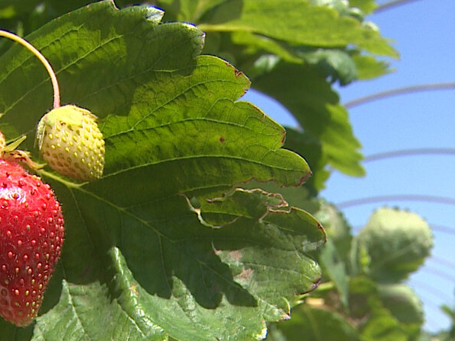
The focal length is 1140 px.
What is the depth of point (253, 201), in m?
0.274
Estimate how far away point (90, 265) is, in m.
0.275
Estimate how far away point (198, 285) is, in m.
0.272
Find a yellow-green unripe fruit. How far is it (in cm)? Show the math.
Position in the image: (72, 142)
Edge pixels: (52, 109), (94, 180)
Size in the image = √((94 - 52)² + (180 - 109)²) = 82 px
Real size ≈ 1.8 cm
Distance from the camera = focal length · real size / size in the image = 1140 · 1.8 / 82 = 25.0 cm
